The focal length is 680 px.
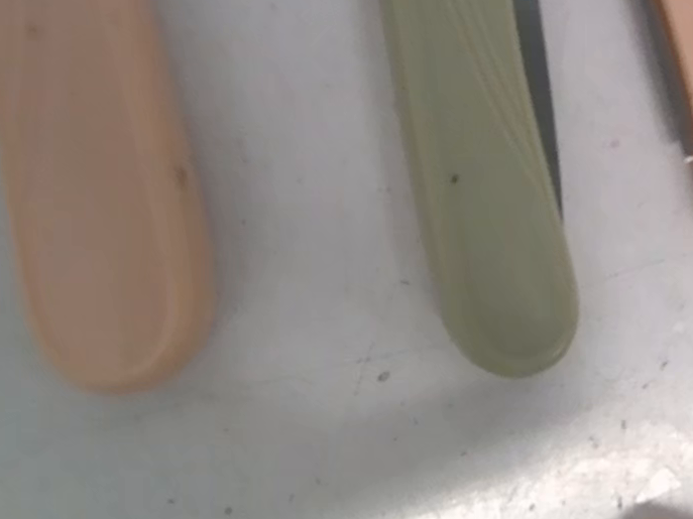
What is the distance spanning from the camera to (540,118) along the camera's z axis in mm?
101

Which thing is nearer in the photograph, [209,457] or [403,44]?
[403,44]

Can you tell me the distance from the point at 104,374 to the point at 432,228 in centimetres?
4.8

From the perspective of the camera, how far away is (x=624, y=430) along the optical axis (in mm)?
118

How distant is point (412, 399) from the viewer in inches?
4.64

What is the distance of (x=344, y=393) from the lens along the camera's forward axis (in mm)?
118

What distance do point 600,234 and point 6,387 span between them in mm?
92

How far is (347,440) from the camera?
0.119 metres

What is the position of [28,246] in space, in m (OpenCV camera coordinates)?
(-0.038, -0.002, 0.105)

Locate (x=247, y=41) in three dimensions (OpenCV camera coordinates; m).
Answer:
(-0.013, -0.030, 0.108)

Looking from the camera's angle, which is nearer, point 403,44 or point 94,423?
point 403,44

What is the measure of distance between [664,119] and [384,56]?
4.8cm

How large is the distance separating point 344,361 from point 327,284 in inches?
0.48

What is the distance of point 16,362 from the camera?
4.63 inches

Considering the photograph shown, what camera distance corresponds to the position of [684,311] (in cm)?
11.4

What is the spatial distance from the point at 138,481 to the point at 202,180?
0.045m

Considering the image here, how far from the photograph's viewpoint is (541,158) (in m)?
0.101

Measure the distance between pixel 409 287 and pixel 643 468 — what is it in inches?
2.20

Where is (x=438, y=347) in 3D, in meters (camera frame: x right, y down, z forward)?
(0.016, 0.014, 0.116)

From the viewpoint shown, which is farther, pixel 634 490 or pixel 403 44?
pixel 634 490

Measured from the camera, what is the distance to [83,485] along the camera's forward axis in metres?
0.121
